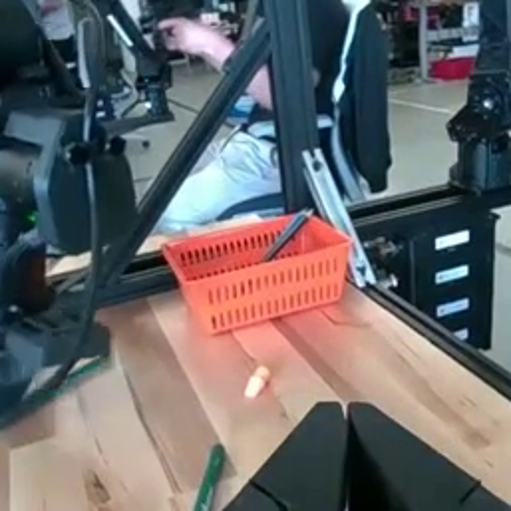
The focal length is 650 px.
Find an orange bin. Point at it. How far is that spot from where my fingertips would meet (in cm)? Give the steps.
Where the fingertips would meet: pixel (354, 436), depth ≈ 11.0 cm
Orange bin: pixel (243, 291), depth ≈ 53.6 cm
Ahead = object depth − fingertip depth = 53.6 − 11.0 = 42.6 cm
Right of the fingertips ≈ -5.2 cm
Down from the fingertips ≈ -4.6 cm
Distance = √(ahead² + right² + down²) = √(42.6² + (-5.2)² + (-4.6)²) = 43.2 cm
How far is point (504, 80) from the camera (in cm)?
70.1
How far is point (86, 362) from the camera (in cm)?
53.6
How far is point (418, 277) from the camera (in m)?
0.735
